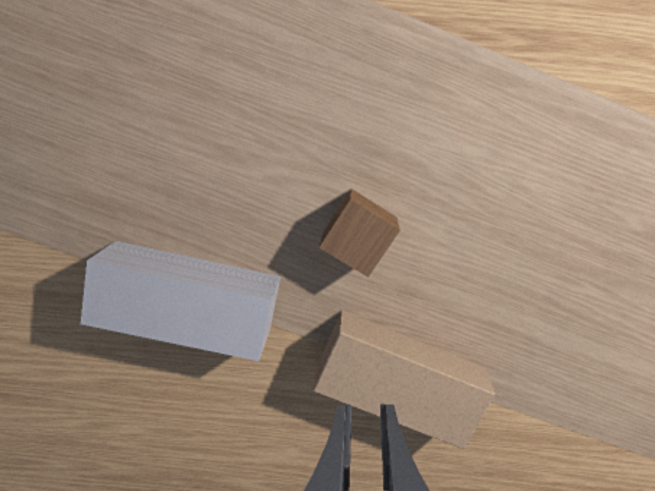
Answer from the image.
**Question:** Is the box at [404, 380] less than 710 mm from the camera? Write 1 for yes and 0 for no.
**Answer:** 1

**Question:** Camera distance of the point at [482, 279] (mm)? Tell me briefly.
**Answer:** That's 377 mm.

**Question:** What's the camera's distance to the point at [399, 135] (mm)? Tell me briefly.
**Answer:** Its depth is about 354 mm.

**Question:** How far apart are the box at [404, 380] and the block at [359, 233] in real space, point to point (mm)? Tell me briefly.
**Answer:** Looks like 97 mm.

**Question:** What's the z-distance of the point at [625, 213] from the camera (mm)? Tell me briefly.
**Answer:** The depth is 359 mm.

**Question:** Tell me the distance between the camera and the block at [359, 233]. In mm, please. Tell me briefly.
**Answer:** 338 mm from the camera.

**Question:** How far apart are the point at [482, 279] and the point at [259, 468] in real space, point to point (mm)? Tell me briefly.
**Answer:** 209 mm or so.

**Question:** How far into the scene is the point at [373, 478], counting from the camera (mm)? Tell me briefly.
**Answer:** Depth: 424 mm.

